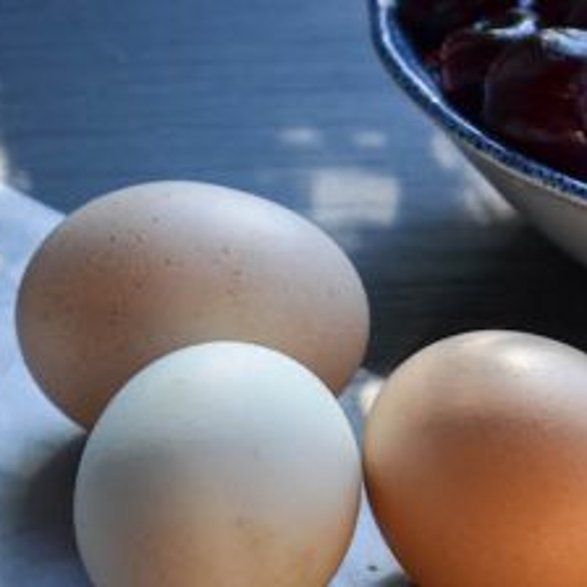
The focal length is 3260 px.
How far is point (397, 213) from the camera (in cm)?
63.0
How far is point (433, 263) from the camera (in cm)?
61.4
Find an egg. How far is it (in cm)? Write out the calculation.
Pixel: (182, 289)
Endpoints: (17, 305), (357, 276)
Size in the image = √((357 - 17)² + (305 - 276)²) = 341 px
True size ≈ 5.7 cm
Distance from the camera = focal length × true size / size in the image = 3260 × 5.7 / 341 = 54.5 cm
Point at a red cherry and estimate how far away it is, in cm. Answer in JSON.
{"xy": [554, 100], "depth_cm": 55.3}
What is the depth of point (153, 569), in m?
0.501
